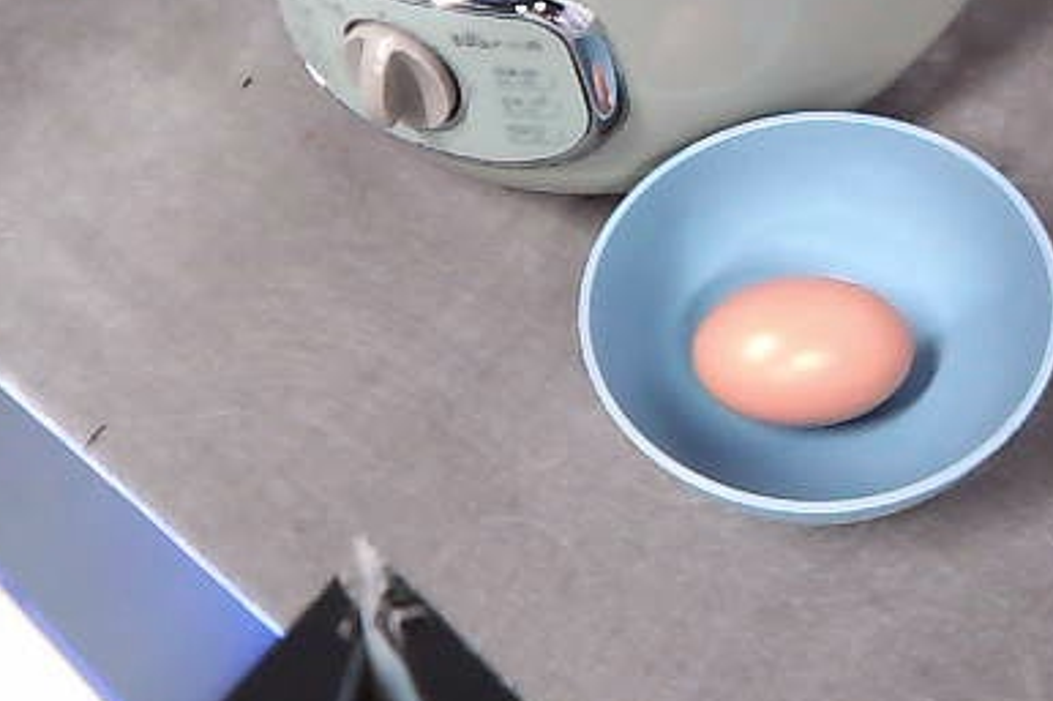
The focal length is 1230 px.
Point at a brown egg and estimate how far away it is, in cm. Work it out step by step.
Position in the image: (806, 353)
Edges: (803, 279), (803, 426)
Size in pixels = 426 - 279 = 147 px
Physical size: about 4.3 cm
Depth = focal length * physical size / size in pixels = 1230 * 4.3 / 147 = 36.0 cm
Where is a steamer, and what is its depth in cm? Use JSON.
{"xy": [623, 4], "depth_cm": 32.2}
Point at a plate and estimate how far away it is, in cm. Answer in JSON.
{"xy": [677, 249], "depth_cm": 37.5}
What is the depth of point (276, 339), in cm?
44.0
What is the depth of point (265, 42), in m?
0.506
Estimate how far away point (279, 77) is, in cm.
49.5
